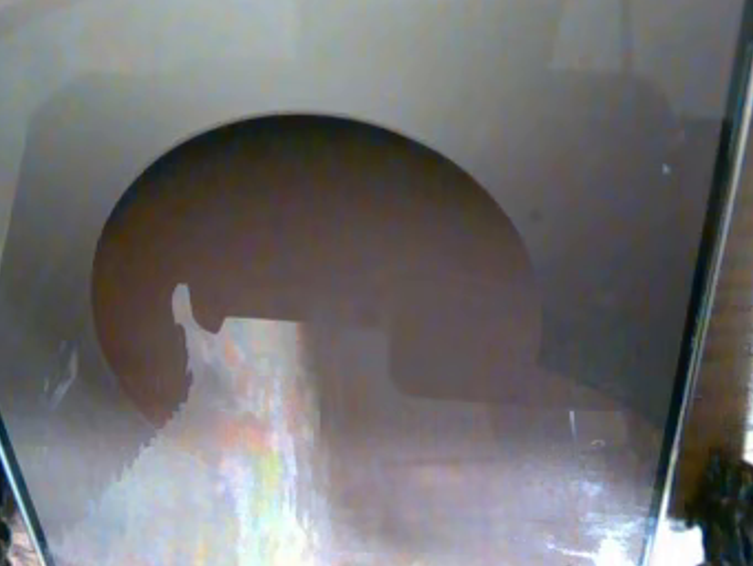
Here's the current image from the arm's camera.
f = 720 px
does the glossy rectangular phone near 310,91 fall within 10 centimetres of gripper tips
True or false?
True.
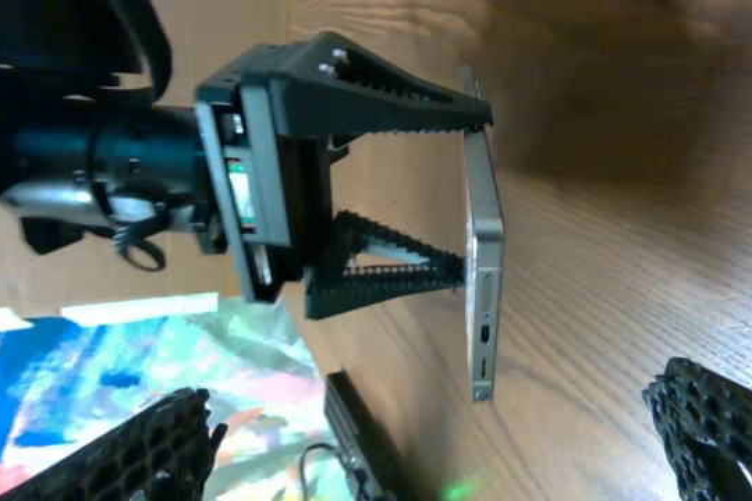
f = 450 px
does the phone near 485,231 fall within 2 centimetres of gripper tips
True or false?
False.
